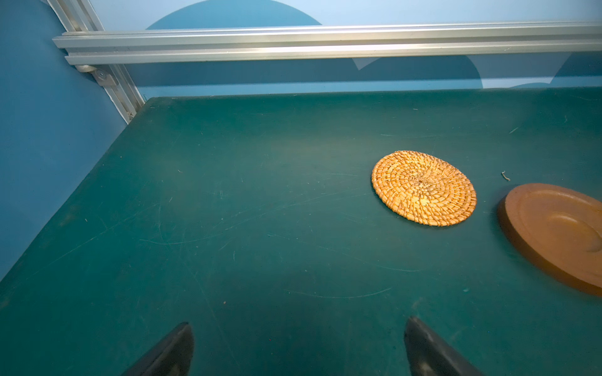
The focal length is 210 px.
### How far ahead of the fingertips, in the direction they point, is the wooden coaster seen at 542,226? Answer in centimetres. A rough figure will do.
10

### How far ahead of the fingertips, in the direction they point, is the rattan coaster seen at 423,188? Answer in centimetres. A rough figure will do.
15

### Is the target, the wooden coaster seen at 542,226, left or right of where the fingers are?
right

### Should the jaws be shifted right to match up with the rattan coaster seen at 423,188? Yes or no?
Yes

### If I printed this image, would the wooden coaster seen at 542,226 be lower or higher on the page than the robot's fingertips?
Higher

